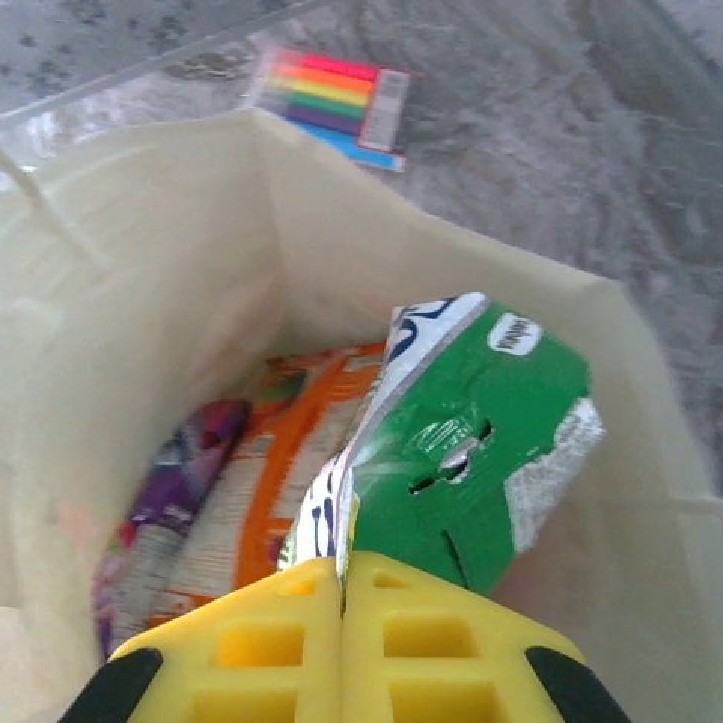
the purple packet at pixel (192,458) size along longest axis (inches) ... 5
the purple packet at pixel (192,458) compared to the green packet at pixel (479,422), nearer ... green packet
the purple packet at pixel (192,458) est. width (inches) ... 1
